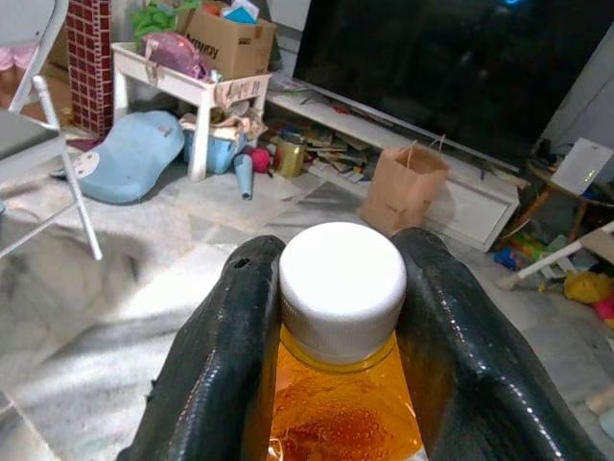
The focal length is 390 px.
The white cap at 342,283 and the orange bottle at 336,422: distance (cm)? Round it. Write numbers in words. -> Four centimetres
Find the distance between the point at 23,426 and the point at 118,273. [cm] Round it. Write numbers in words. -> Forty-three centimetres
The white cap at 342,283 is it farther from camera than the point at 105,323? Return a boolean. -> False
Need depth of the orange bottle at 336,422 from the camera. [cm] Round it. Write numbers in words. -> Nine centimetres
